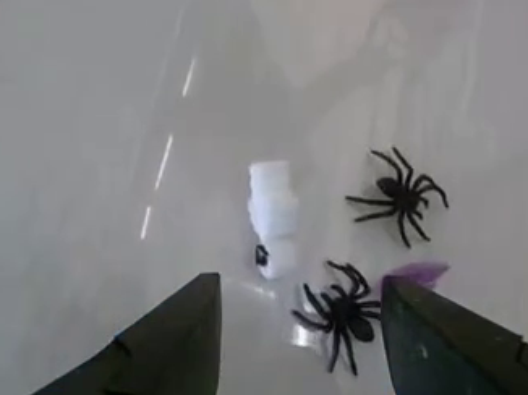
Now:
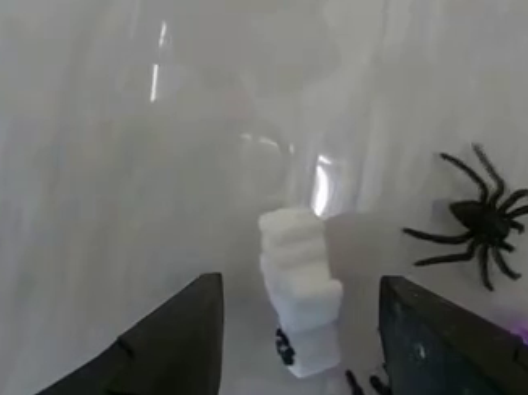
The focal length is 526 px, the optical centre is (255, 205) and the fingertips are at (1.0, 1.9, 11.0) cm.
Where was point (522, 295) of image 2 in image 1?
[429, 248]
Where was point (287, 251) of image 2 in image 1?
[266, 182]
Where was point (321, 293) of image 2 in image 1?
[286, 207]
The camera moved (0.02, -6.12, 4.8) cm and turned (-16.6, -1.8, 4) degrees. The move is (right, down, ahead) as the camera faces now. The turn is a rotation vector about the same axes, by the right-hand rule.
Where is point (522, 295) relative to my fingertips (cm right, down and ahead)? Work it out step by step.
Same point in image 1: (429, 248)
Lens distortion: small
Without the rotation = (429, 248) rotated by (16.6, 1.8, -4) degrees = (449, 80)
Disparity in y = 80 - 295 = -215 px
Pixels from centre = 80 - 205 = -125 px
Depth = (focal length * move down - pixels from centre * move ahead) / disparity = (526 * (-6.12) - (-125) * 4.8) / (-215) = (-3219.12 - (-600)) / (-215) = -2619.12 / (-215) = 12.2 cm
Right of the camera = (x - centre x) * depth / focal length = (522 - 255) * 12.2 / 526 = 6.2 cm
Down from the camera = (y - centre y) * depth / focal length = (295 - 205) * 12.2 / 526 = 2.1 cm
From the fingertips = (right, down, depth) - fingertips = (6.2, 2.1, 12.2) - (1.0, 1.9, 11.0) = (5.2, 0.2, 1.2) cm
Between the fingers? no
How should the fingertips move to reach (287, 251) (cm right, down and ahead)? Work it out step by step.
Same point in image 1: (266, 182)
Lens distortion: small
Without the rotation = (266, 182) rotated by (16.6, 1.8, -4) degrees = (276, 21)
Disparity in y = 21 - 251 = -230 px
Pixels from centre = 21 - 205 = -184 px
Depth = (focal length * move down - pixels from centre * move ahead) / disparity = (526 * (-6.12) - (-184) * 4.8) / (-230) = (-3219.12 - (-883.2)) / (-230) = -2335.92 / (-230) = 10.2 cm
Right of the camera = (x - centre x) * depth / focal length = (287 - 255) * 10.2 / 526 = 0.6 cm
Down from the camera = (y - centre y) * depth / focal length = (251 - 205) * 10.2 / 526 = 0.9 cm
From the fingertips = (right, down, depth) - fingertips = (0.6, 0.9, 10.2) - (1.0, 1.9, 11.0) = (-0.4, -1.0, -0.8) cm
Between the fingers? maybe
